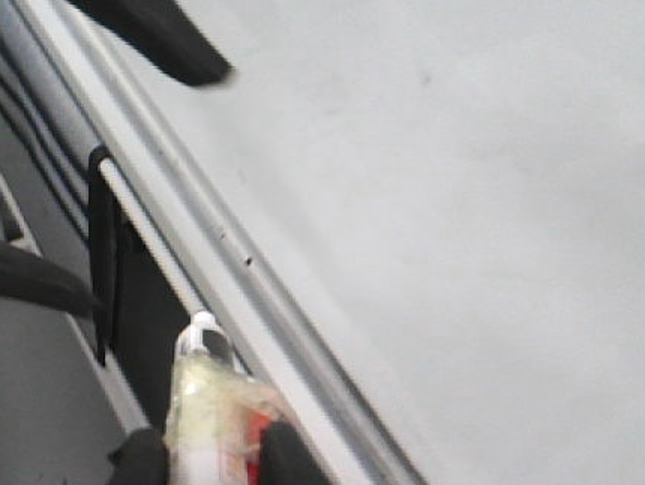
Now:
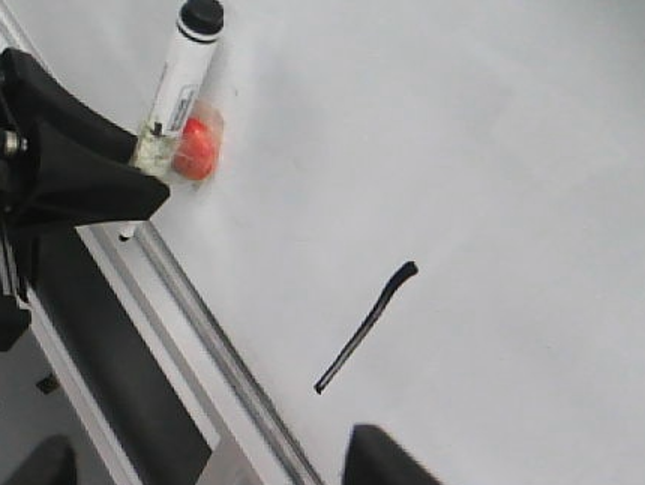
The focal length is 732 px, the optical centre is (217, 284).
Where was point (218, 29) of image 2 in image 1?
moved
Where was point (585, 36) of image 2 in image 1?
out of view
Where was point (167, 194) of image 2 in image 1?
moved
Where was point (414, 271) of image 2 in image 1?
out of view
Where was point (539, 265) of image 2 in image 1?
out of view
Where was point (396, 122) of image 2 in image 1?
out of view
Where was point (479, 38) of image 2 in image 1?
out of view
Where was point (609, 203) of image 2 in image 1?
out of view
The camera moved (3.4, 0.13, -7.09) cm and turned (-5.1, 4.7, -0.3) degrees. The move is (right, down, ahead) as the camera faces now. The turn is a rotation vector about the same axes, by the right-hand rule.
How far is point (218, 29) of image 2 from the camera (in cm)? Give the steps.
In image 1: it moved, so can't triangulate
Depth ≈ 24.2 cm
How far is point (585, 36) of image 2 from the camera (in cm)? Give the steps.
In image 1: out of view, so can't triangulate
Depth ≈ 14.9 cm
